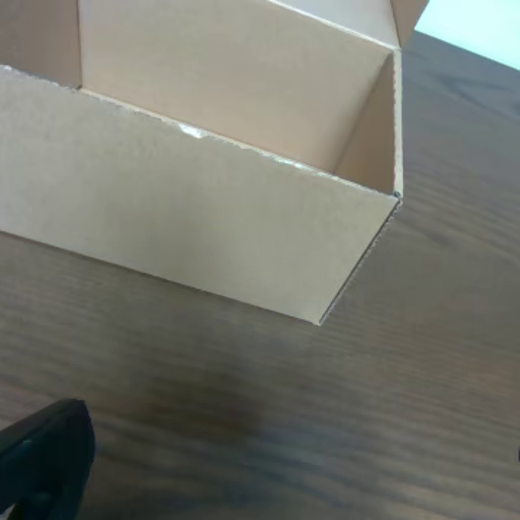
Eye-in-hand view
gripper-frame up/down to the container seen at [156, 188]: up 1.4 cm
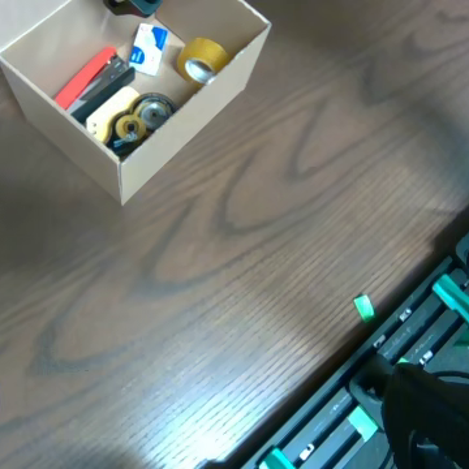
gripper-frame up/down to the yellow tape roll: up 4.5 cm
